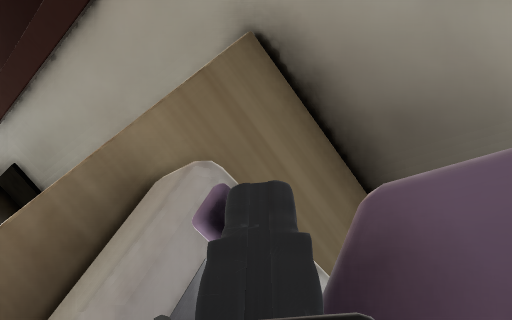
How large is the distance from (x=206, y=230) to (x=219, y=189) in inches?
0.62

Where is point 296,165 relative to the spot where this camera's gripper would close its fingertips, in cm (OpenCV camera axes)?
(3.2, -1.1, 23.4)

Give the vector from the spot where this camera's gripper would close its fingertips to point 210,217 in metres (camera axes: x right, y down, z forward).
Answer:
(-0.017, 0.004, -0.002)

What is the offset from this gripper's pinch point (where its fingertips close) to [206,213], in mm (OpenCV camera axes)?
(-19, 3, -3)

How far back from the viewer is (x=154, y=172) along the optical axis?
1.034 feet

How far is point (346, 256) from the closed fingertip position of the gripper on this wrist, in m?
0.035

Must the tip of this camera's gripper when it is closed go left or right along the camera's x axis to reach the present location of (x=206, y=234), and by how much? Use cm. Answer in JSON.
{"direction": "left", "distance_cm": 1.9}

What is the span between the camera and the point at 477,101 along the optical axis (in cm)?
35.8

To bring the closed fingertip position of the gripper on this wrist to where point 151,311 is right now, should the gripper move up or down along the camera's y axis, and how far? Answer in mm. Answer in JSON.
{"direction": "down", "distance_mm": 53}

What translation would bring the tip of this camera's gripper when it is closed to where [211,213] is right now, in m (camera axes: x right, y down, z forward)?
(-0.017, 0.003, -0.002)

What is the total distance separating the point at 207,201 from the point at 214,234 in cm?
1.2

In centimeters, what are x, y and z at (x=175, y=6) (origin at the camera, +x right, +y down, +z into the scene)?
(-7.6, -14.4, 45.6)

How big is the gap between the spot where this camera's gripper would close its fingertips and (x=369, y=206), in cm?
4.3

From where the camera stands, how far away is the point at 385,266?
0.151 meters

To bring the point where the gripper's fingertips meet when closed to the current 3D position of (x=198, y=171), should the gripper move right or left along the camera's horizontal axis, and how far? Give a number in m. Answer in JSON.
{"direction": "left", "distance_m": 0.033}

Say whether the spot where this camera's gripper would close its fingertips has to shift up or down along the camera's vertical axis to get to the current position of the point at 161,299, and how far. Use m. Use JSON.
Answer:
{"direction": "down", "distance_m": 0.049}

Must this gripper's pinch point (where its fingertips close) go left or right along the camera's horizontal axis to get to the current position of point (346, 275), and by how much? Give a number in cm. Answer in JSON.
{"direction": "right", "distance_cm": 2.8}

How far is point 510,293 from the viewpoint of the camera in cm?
11.4

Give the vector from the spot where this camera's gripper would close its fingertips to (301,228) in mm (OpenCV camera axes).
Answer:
(34, 39, 218)
